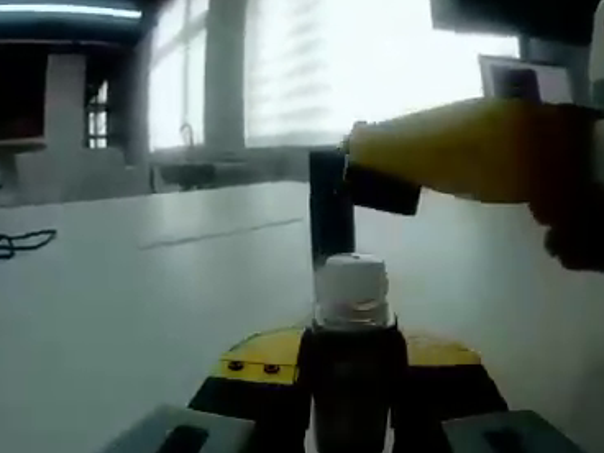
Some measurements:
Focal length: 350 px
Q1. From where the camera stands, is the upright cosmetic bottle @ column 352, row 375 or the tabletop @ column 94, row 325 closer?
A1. the upright cosmetic bottle

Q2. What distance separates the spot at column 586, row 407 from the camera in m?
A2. 0.107 metres

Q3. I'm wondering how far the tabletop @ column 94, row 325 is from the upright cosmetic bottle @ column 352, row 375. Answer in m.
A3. 0.223 metres

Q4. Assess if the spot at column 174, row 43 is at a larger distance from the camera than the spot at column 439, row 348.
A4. yes

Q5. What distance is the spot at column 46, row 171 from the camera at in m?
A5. 1.018 metres

